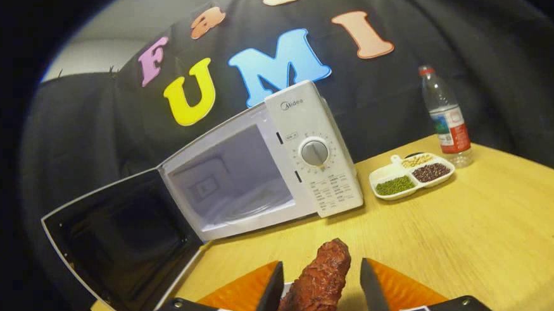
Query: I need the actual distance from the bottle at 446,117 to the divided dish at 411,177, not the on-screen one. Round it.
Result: Approximately 14cm
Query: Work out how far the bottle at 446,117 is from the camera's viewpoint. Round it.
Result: Approximately 26cm
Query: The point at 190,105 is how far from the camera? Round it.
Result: Approximately 88cm
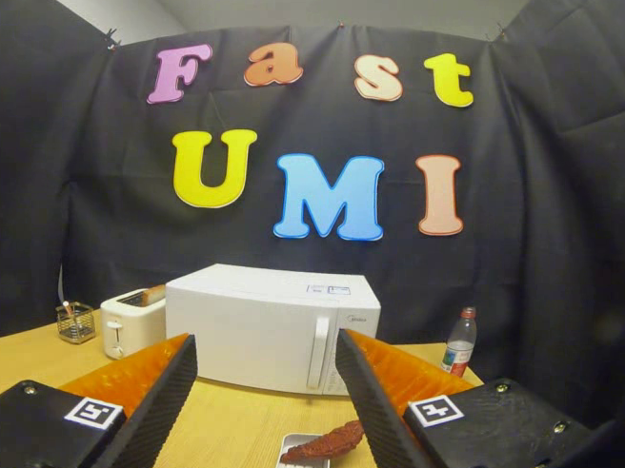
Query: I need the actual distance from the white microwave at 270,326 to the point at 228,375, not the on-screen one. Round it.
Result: Approximately 16cm
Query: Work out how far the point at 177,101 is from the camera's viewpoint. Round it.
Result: Approximately 101cm
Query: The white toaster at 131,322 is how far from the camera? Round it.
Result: Approximately 55cm
